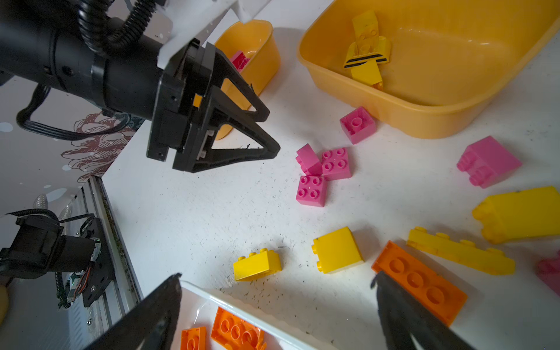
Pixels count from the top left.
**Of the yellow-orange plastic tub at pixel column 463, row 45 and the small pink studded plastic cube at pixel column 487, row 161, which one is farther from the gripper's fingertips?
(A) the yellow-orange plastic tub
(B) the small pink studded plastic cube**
A

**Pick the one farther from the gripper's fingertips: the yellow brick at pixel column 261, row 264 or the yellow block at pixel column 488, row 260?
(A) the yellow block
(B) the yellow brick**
A

